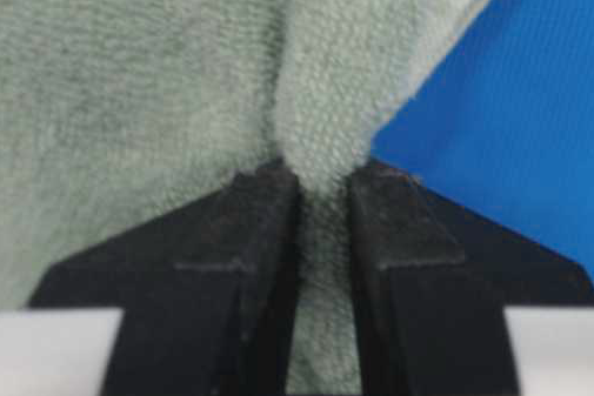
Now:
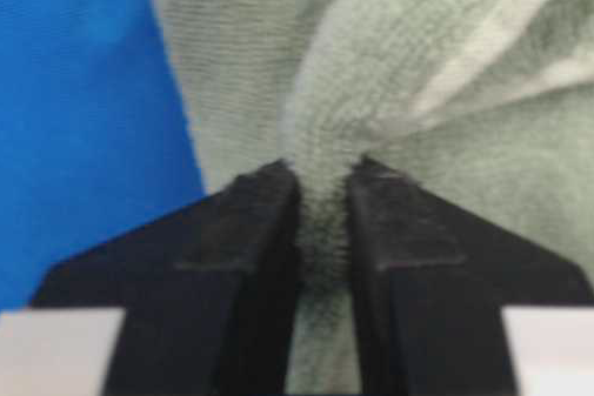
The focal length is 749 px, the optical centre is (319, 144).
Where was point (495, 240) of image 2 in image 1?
on the gripper
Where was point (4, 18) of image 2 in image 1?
out of view
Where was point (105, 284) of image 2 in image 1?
on the gripper
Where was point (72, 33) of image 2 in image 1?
out of view
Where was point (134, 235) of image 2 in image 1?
on the gripper
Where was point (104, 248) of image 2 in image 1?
on the gripper
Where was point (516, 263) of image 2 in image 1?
on the gripper
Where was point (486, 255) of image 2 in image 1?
on the gripper
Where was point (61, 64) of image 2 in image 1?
out of view
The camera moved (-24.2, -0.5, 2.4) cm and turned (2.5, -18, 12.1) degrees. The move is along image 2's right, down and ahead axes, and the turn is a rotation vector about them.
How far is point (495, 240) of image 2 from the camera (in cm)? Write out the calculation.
Match in image 1: it moves with the camera, so can't triangulate
Estimated depth ≈ 12.0 cm
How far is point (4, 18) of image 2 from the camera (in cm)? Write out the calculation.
Match in image 1: out of view, so can't triangulate
Estimated depth ≈ 25.0 cm
